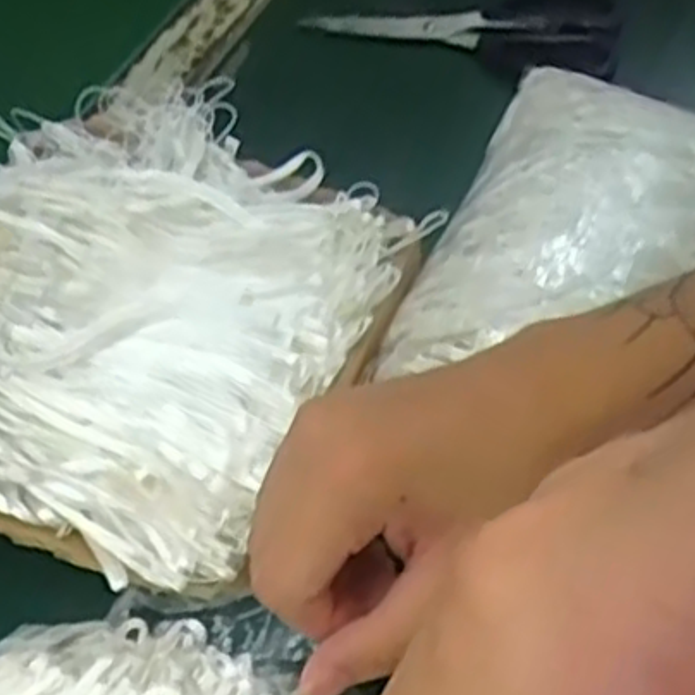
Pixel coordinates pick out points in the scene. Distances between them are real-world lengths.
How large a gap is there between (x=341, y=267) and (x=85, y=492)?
141 mm

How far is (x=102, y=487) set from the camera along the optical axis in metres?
0.42

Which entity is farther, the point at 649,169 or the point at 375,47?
the point at 375,47

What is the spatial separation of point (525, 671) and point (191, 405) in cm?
32.9

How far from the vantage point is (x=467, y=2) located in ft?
1.99

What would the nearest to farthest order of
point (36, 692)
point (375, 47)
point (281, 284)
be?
point (36, 692) < point (281, 284) < point (375, 47)

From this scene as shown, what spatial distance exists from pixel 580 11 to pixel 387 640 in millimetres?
405

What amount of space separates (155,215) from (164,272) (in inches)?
1.09

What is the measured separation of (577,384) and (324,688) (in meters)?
0.14

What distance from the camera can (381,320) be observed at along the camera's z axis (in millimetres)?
453

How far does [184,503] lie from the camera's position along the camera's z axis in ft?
1.35

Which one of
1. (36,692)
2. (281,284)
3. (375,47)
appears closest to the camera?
(36,692)

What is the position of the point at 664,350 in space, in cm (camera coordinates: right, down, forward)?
(11.2, 0.1, 37.6)

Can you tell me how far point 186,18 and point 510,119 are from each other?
22.9cm

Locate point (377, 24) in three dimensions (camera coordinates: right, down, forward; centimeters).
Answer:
(1.7, -18.5, 61.7)

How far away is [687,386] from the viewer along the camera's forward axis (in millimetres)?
377

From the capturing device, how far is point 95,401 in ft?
1.40

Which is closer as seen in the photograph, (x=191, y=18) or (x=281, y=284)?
(x=281, y=284)

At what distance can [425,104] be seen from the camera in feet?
2.06

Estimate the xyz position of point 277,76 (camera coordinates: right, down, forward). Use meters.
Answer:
(-0.042, -0.162, 0.646)

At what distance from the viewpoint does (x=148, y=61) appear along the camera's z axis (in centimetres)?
61.2

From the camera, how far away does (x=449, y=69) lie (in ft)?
2.00

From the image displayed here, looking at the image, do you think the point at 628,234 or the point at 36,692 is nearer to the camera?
the point at 36,692
